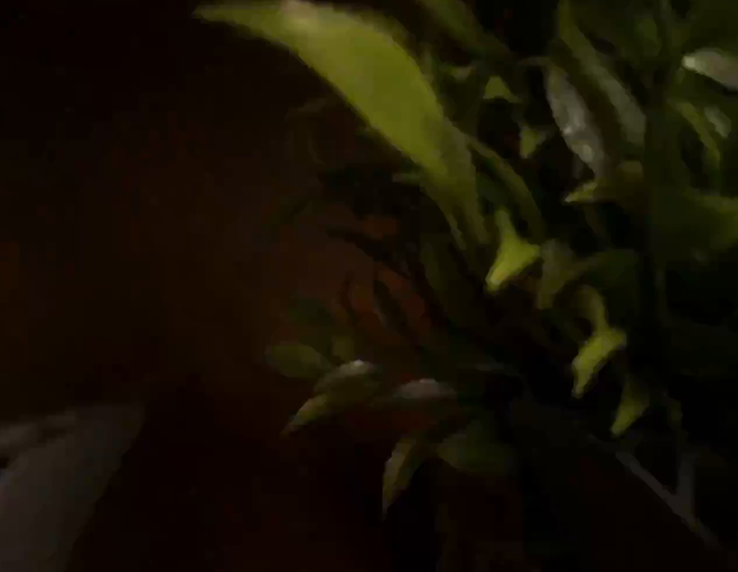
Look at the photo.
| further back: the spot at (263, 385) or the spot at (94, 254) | the spot at (263, 385) |
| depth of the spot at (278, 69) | 23.5 centimetres |
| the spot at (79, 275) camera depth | 21.7 centimetres |
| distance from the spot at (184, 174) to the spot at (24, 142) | 6.7 centimetres |
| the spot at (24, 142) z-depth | 17.5 centimetres |
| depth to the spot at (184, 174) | 22.8 centimetres |
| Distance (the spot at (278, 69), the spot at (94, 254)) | 11.0 centimetres |
